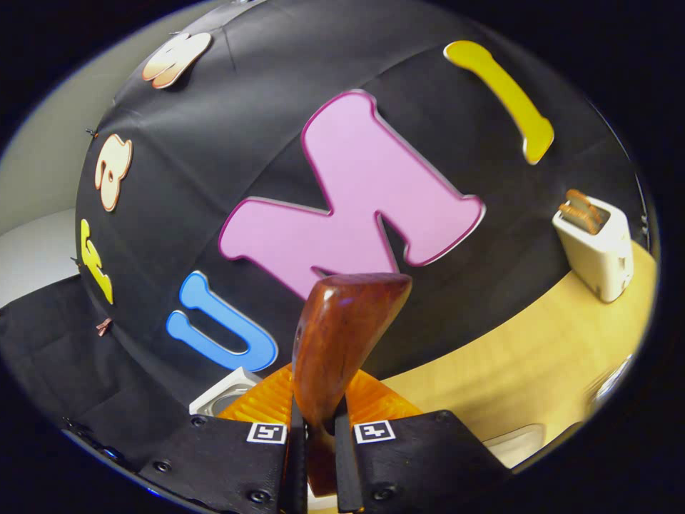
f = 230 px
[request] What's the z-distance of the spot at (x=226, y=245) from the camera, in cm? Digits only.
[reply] 34.7
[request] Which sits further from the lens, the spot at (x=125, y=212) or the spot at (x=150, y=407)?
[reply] spot at (x=150, y=407)
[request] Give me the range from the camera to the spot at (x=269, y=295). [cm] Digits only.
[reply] 38.8
